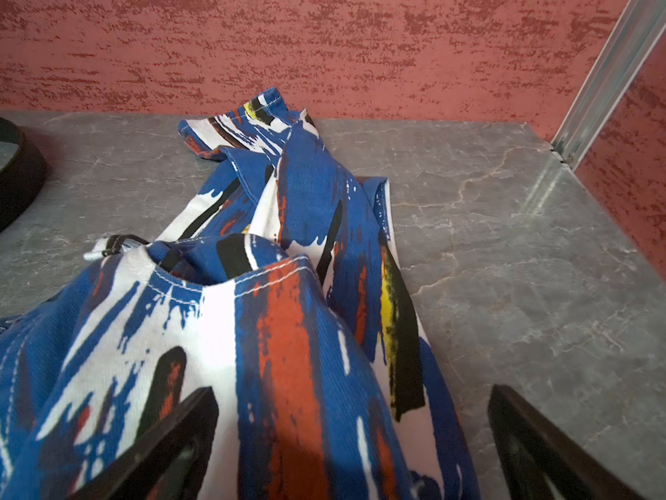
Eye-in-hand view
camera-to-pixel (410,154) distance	35 cm
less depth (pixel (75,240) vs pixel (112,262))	pixel (112,262)
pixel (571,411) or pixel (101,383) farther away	pixel (571,411)
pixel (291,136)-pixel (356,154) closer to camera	pixel (291,136)
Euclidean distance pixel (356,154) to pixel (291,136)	9 cm
